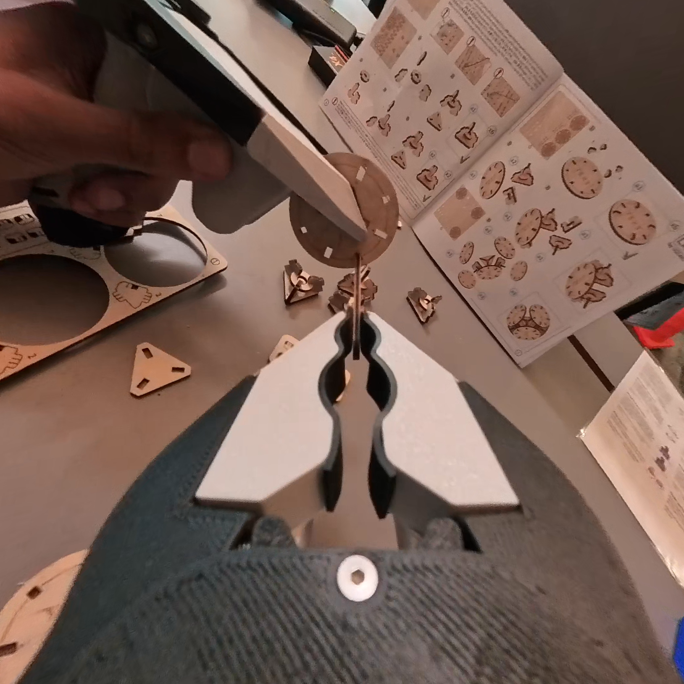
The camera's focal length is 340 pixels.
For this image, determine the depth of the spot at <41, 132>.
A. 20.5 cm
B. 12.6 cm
B. 12.6 cm
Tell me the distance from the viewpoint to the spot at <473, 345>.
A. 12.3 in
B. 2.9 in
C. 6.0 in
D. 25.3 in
A. 12.3 in
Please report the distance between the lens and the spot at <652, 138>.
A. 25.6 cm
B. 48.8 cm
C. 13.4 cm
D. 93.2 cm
A. 25.6 cm
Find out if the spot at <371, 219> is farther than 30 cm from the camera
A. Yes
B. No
B. No
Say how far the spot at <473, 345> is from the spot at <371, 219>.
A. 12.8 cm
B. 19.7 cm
B. 19.7 cm
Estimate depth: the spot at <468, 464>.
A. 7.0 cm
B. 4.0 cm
A. 7.0 cm
